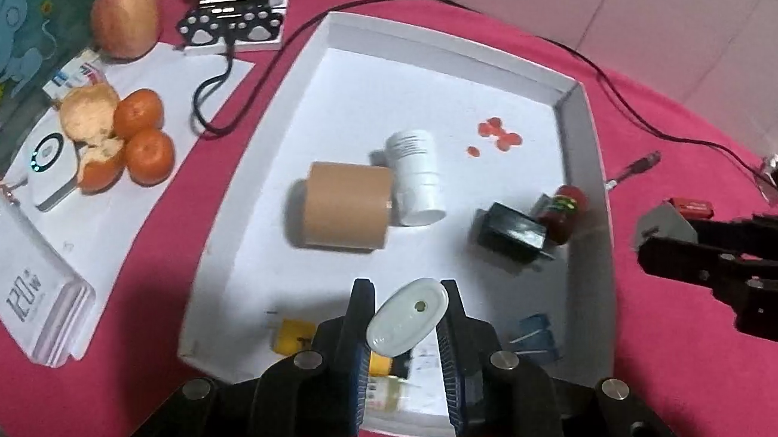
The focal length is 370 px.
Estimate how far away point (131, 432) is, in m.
0.153
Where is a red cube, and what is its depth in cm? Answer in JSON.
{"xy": [692, 209], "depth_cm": 30.3}
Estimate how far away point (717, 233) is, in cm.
14.6
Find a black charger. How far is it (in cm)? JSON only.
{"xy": [511, 231], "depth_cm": 24.3}
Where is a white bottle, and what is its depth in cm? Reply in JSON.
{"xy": [416, 178], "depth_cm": 23.5}
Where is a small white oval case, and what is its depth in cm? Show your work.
Location: (407, 315)
Endpoints: (372, 352), (441, 284)
Size in pixels = √((441 - 372)² + (352 - 284)²) = 97 px
Actual size ≈ 2.6 cm
Depth = focal length × actual size / size in pixels = 370 × 2.6 / 97 = 9.9 cm
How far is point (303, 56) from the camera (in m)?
0.274
